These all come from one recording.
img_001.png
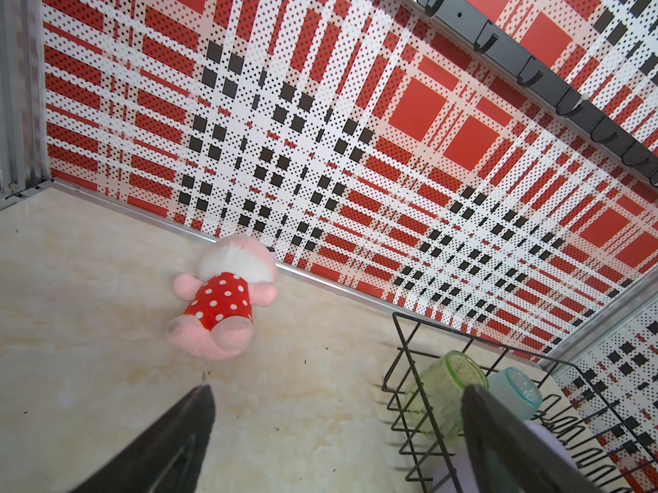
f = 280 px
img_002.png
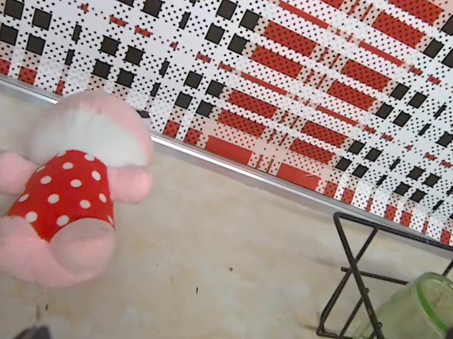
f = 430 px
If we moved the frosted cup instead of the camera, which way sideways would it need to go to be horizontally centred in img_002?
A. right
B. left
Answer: B
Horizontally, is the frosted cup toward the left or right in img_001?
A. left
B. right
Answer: B
